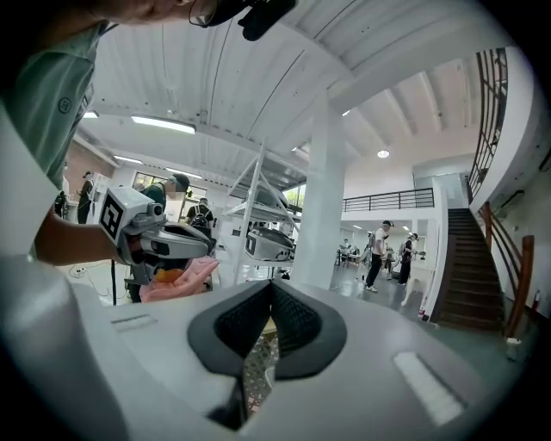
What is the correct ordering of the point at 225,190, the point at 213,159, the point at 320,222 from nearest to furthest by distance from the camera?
the point at 320,222 < the point at 213,159 < the point at 225,190

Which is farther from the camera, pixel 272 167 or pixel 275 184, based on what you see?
pixel 275 184

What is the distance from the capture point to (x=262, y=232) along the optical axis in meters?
1.037

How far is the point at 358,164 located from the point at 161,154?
342.18 inches

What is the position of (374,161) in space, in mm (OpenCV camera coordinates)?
(5056, -2784, 5330)

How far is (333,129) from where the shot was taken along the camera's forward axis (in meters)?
1.016

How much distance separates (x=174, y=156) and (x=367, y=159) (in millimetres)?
8340

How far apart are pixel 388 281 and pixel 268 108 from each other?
16.640 ft

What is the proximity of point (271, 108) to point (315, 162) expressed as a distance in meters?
1.218

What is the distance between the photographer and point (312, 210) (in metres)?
0.963

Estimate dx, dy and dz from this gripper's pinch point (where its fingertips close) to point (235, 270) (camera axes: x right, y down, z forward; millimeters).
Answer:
(-260, 320, 747)

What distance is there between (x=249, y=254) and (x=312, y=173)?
0.883 m

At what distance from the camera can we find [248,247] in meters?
1.162

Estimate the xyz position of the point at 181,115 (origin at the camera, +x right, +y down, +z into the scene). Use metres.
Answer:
(-1.624, -1.772, 1.653)

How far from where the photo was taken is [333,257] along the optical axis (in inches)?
36.91

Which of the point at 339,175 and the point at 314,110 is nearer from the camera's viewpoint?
the point at 339,175

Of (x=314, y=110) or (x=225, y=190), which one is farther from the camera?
(x=225, y=190)

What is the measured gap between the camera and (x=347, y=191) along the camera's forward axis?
6.664 meters

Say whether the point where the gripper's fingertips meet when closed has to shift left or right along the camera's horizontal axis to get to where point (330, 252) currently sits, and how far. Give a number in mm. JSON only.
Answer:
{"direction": "right", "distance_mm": 433}

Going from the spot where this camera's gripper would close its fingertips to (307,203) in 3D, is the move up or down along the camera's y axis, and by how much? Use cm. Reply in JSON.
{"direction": "up", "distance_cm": 15.7}

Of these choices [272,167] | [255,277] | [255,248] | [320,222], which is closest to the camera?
[320,222]

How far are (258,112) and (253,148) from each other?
79.0 cm

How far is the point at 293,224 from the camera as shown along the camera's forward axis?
3.589 feet

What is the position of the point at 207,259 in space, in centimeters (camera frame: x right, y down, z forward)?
(-74.2, 48.5, 134.1)

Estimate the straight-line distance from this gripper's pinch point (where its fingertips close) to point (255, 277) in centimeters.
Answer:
167.7

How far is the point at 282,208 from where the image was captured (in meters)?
1.049

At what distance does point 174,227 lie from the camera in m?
0.183
